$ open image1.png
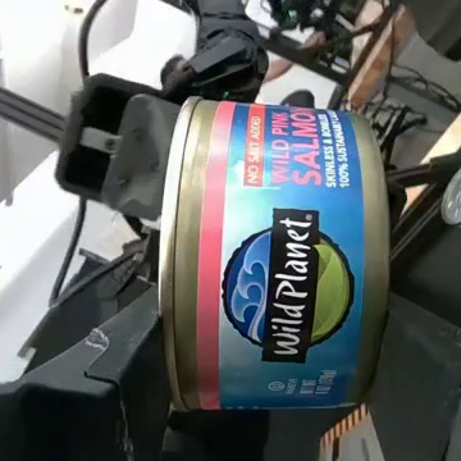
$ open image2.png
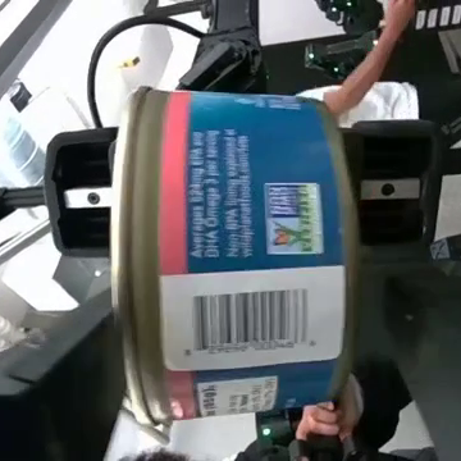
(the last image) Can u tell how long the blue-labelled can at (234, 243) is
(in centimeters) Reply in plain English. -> I'd guess 8.0cm.
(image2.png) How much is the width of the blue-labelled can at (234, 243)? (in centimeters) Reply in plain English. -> 5.5cm wide.
